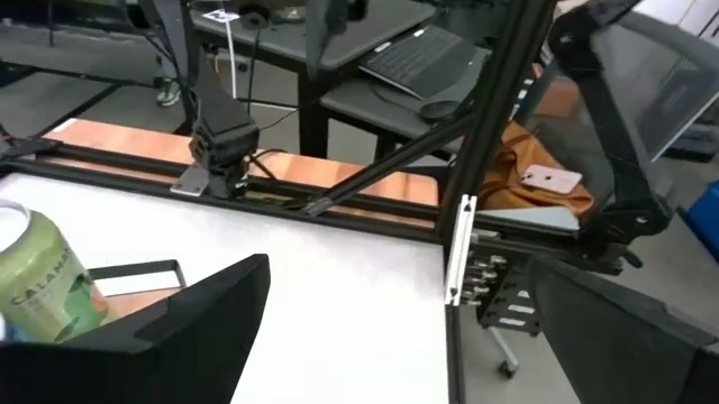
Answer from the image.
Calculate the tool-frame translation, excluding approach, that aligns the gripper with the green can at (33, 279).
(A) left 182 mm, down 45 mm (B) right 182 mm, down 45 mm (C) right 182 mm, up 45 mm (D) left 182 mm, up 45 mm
A
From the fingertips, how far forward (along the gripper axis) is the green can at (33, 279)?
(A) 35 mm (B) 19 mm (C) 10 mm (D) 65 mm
D
